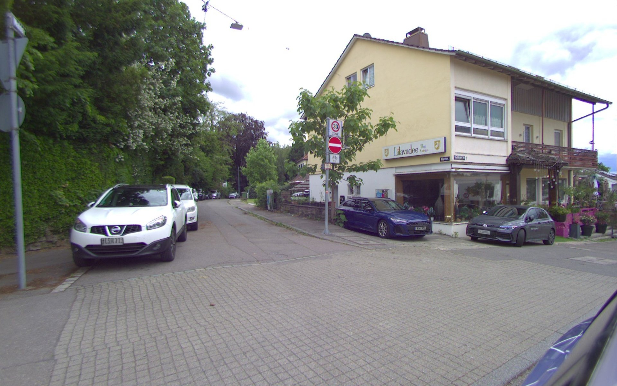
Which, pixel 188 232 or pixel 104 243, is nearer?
pixel 104 243

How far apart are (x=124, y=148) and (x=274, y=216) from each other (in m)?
8.08

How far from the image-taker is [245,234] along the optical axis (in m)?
10.8

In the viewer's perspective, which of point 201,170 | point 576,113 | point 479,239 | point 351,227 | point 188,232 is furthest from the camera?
point 201,170

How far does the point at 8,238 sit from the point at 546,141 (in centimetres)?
2524

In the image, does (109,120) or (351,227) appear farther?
(351,227)

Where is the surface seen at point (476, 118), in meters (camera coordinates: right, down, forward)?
(7.54, -2.99, 13.95)

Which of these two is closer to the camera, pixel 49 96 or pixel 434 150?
pixel 49 96

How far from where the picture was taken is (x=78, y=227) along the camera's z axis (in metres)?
5.78

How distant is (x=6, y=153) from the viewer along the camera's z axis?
268 inches

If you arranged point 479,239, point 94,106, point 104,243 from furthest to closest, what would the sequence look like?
point 479,239 > point 94,106 > point 104,243

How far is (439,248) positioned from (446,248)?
18 centimetres

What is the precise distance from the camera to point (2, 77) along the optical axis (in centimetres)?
498

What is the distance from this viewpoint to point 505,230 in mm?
10983

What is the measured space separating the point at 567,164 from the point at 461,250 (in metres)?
13.8

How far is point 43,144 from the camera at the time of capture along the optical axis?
7540 millimetres

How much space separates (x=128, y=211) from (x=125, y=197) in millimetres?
1993

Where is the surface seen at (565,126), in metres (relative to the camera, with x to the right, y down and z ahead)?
(17.06, -3.96, 20.88)

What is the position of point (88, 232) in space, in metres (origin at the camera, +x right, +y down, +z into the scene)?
(-3.88, 0.75, 5.72)

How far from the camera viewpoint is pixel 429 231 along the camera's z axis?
443 inches

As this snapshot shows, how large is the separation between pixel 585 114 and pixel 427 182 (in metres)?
12.2

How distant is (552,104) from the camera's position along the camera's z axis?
1996 cm

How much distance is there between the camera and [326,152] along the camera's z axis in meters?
11.4
